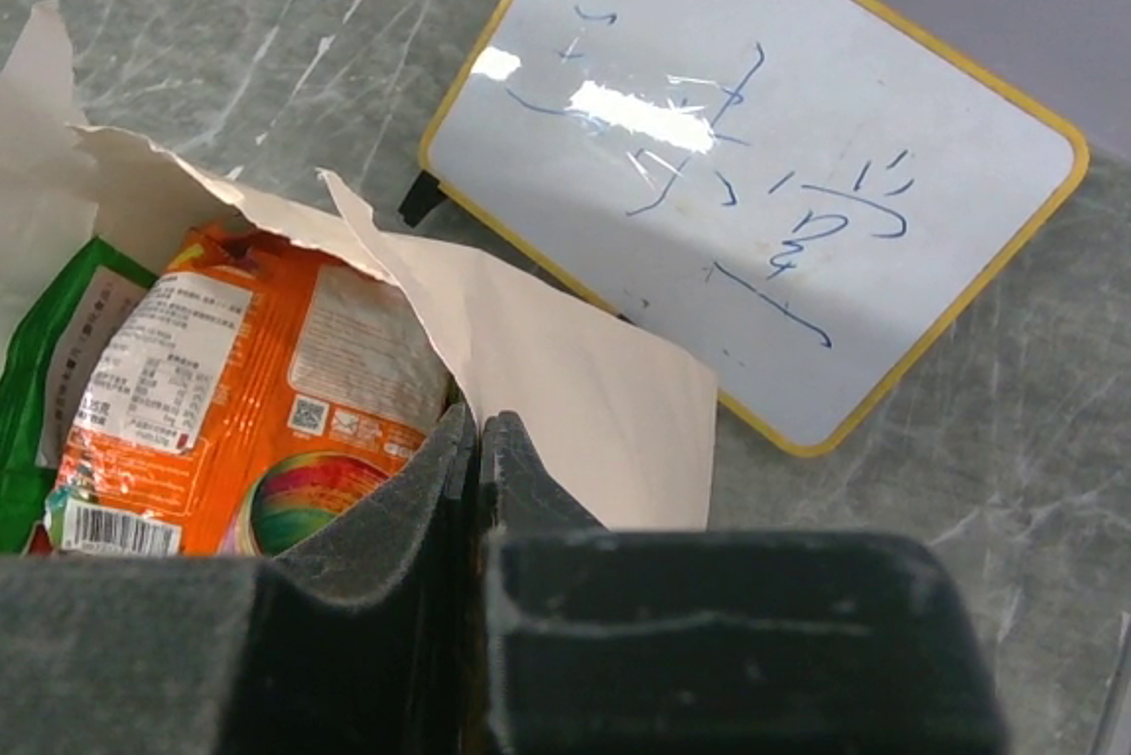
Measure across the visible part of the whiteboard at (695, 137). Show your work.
Actual size ≈ 29.8 cm
Edge pixels: (497, 10), (961, 308)
Size in the image = √((961 − 497)² + (308 − 10)²) = 551 px
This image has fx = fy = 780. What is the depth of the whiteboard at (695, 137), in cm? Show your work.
Depth = focal length × actual size / size in the image = 780 × 29.8 / 551 = 42.2 cm
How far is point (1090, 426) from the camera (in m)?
0.45
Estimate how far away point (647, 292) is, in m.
0.45
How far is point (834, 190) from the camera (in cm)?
40.1
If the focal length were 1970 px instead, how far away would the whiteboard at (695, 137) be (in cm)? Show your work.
Depth = focal length × actual size / size in the image = 1970 × 29.8 / 551 = 106.5 cm
